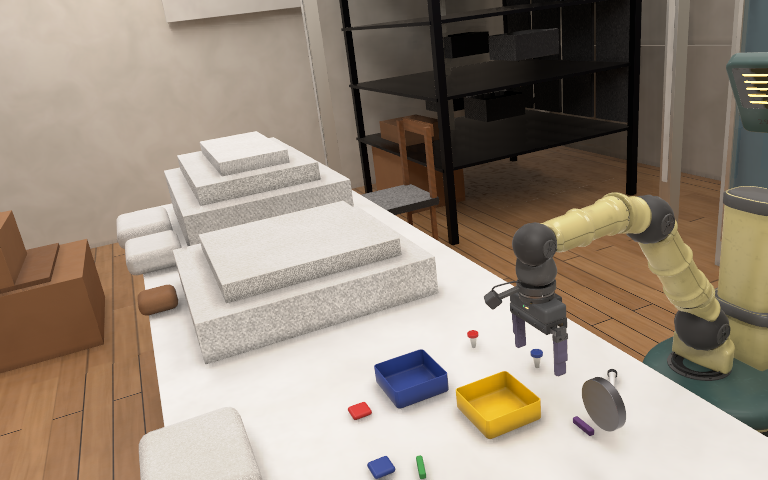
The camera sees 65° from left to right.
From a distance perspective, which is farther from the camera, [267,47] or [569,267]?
[267,47]

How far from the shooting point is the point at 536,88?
5.887 m

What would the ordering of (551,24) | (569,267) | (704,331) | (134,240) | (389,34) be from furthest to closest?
(389,34), (551,24), (569,267), (134,240), (704,331)

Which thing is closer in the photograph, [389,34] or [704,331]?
[704,331]

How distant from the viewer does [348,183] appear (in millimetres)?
2604

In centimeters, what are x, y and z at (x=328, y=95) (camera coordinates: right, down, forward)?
(-38.8, -101.1, 425.6)

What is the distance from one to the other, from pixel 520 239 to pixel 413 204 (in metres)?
2.943

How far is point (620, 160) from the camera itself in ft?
20.008

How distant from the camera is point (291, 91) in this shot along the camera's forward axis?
5.785 m

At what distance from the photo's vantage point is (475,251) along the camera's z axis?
4.342 metres

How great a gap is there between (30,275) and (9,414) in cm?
84.7

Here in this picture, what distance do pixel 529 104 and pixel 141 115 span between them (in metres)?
3.655

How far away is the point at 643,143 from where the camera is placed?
5.826m

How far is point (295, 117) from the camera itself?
5.870 meters

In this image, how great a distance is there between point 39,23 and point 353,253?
434.3 cm

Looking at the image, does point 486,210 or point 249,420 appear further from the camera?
point 486,210

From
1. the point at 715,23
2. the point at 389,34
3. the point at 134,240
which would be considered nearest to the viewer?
the point at 134,240

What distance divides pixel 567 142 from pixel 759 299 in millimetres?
3435

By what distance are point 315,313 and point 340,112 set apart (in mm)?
4478

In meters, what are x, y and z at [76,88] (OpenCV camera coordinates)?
(-2.567, -1.265, 5.076)

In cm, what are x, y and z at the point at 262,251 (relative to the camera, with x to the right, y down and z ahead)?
(-39.6, 3.7, 198.2)

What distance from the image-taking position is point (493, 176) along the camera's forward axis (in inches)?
240.38

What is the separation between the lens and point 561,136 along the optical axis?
191.06 inches
